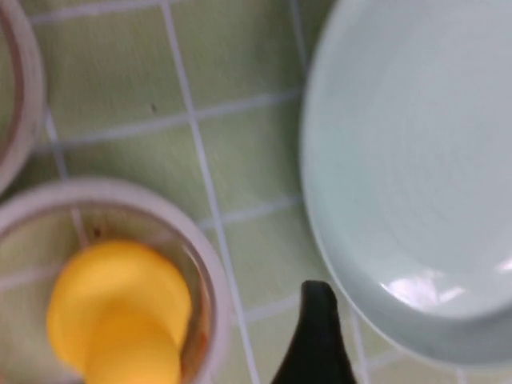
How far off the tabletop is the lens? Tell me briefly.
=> The camera is 7.0 inches above the tabletop.
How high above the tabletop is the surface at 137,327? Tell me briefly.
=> Relative to the tabletop, the height of the surface at 137,327 is 1.4 inches.
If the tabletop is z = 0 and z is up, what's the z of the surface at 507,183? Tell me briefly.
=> Measured up from the tabletop, the surface at 507,183 is at 0.0 inches.
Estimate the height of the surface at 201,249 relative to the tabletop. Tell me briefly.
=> The surface at 201,249 is 0.7 inches above the tabletop.
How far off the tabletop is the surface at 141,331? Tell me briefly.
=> Measured up from the tabletop, the surface at 141,331 is at 1.4 inches.
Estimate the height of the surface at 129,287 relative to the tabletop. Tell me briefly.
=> The surface at 129,287 is 1.3 inches above the tabletop.
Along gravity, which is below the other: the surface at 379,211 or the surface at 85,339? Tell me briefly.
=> Of the surface at 379,211 and the surface at 85,339, the surface at 379,211 is lower.
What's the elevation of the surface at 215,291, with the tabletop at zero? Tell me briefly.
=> Relative to the tabletop, the height of the surface at 215,291 is 0.7 inches.
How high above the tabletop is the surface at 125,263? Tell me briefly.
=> Measured up from the tabletop, the surface at 125,263 is at 1.1 inches.
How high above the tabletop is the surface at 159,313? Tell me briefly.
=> Relative to the tabletop, the height of the surface at 159,313 is 1.3 inches.
